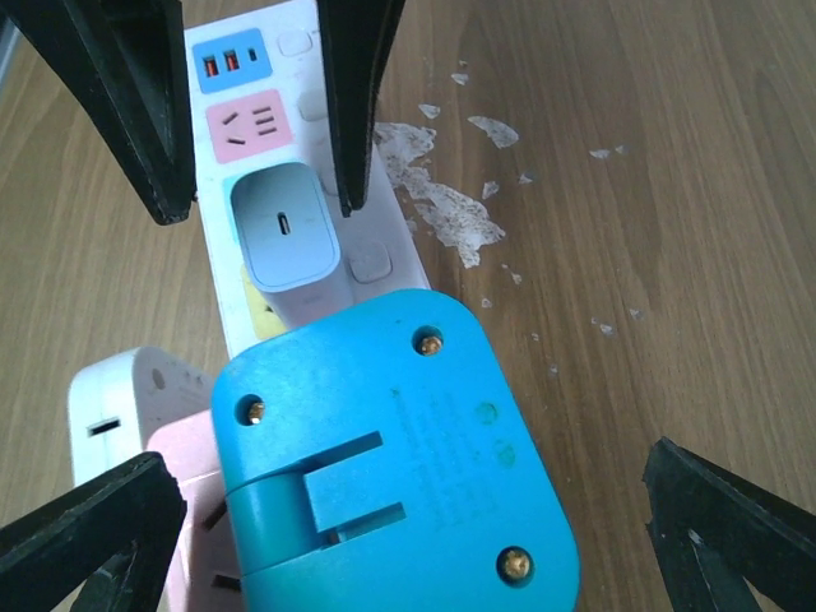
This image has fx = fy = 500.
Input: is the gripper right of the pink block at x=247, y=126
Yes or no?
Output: Yes
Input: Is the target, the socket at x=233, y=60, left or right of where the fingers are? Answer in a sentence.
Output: With the gripper as reference, the socket at x=233, y=60 sits to the left.
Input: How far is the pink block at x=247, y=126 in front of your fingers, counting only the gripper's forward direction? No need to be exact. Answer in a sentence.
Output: Projected onto the approach axis, the distance from the fingertips to the pink block at x=247, y=126 comes to 16 cm.
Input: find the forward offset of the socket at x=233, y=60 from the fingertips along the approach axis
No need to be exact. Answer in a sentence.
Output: The forward offset of the socket at x=233, y=60 from the gripper's fingertips along the approach axis is 19 cm.
